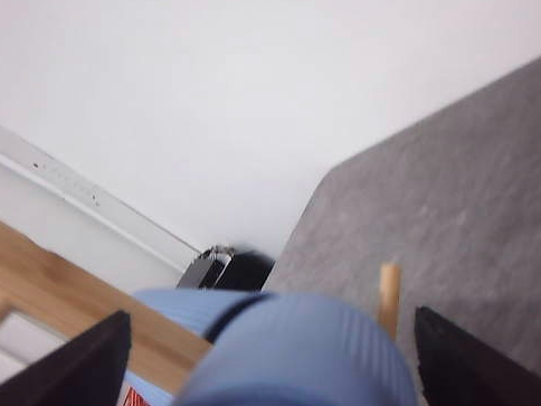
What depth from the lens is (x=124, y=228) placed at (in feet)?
6.079

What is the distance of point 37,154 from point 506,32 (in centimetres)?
153.6

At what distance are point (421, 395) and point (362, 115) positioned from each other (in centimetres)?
51.9

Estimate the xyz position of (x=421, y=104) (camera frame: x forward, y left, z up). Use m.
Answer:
(0.755, -0.226, 0.147)

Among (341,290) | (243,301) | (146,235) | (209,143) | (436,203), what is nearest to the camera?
(243,301)

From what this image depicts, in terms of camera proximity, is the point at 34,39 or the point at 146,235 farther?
the point at 146,235

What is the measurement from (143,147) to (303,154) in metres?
0.543

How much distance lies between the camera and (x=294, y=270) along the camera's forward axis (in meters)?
0.876

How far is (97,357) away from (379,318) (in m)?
0.166

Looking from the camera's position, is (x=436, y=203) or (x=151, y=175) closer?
(x=436, y=203)

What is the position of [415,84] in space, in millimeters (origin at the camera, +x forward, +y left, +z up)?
(730, -208, 171)

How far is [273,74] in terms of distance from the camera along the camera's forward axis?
2.827 ft

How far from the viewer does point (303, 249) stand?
895 millimetres

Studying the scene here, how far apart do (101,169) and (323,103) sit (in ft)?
3.225

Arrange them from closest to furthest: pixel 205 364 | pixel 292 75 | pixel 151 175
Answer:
pixel 205 364, pixel 292 75, pixel 151 175

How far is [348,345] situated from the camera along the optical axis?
0.115 metres

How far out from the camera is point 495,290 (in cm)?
42.8

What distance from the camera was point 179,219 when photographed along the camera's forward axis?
1666 mm

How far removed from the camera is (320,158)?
1002 millimetres

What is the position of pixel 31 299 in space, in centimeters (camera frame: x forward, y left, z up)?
(18.7, 8.8, -3.5)

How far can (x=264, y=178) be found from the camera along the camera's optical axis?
1.182m

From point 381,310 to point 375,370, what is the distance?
0.447ft

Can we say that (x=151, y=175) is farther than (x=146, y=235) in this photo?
No
